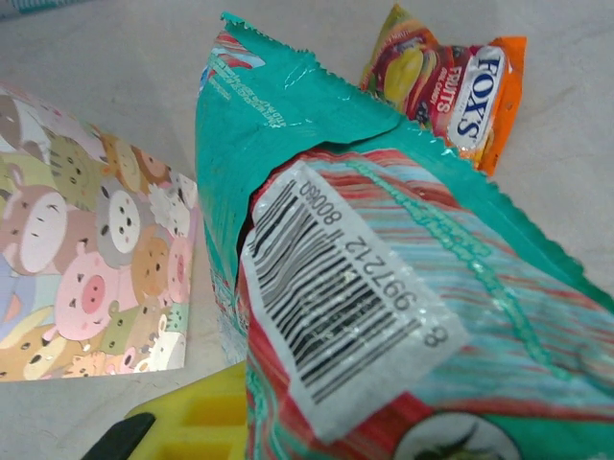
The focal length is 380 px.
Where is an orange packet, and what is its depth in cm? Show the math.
Location: (460, 86)
Endpoints: (373, 50), (516, 110)
Apparent size = √((516 - 373)² + (110 - 50)²) = 155 px
Physical size ≈ 14.6 cm
Depth = focal length · physical size / apparent size = 380 · 14.6 / 155 = 35.8 cm
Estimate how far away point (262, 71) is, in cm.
9.0
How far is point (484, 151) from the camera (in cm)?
35.2
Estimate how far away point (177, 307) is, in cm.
38.1
